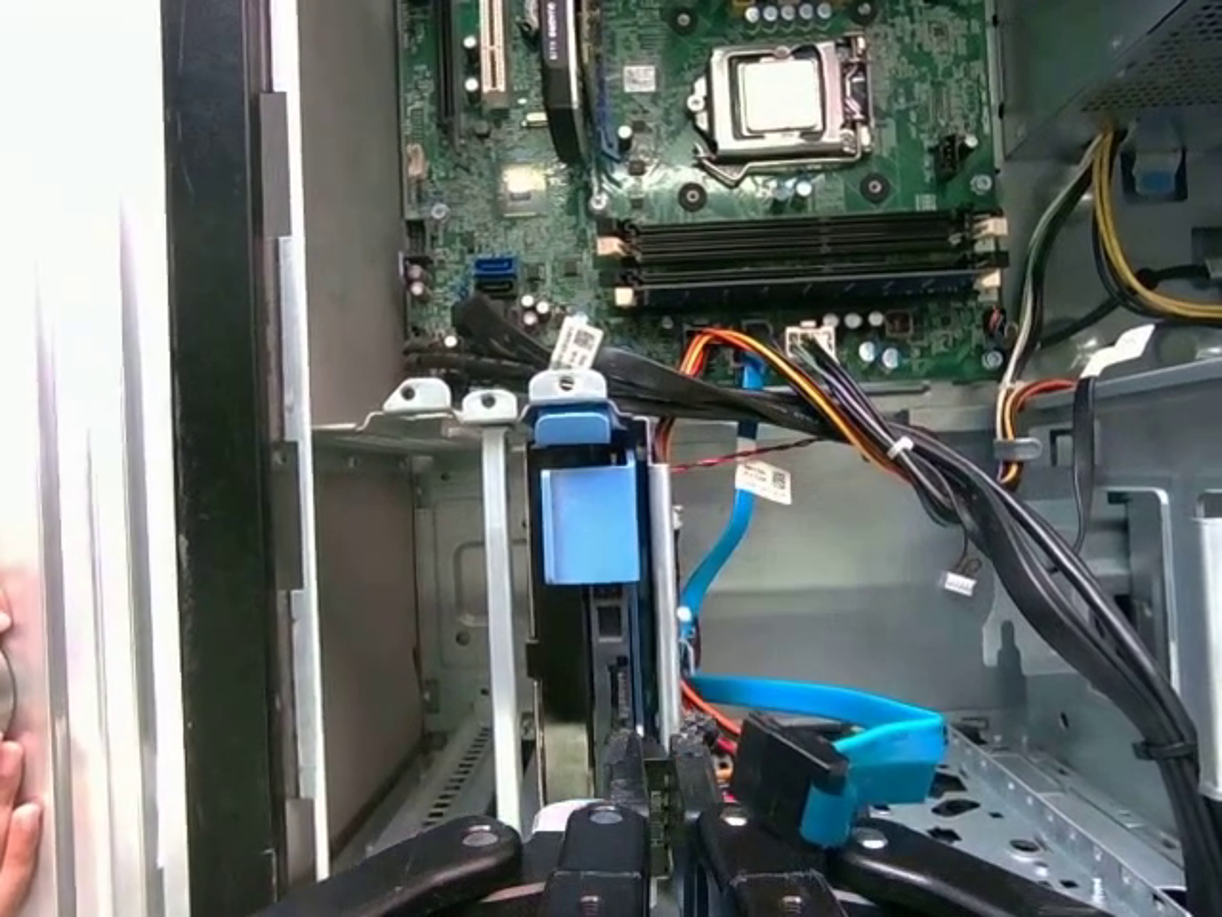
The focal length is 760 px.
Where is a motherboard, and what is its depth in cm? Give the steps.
Location: (663, 170)
Opposite edges: (403, 190), (999, 190)
Span in pixels = 999 − 403 = 596 px
True span ≈ 24.5 cm
Distance = focal length × true span / span in pixels = 760 × 24.5 / 596 = 31.2 cm
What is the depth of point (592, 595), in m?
0.174
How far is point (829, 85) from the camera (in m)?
0.306
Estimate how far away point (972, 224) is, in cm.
29.3
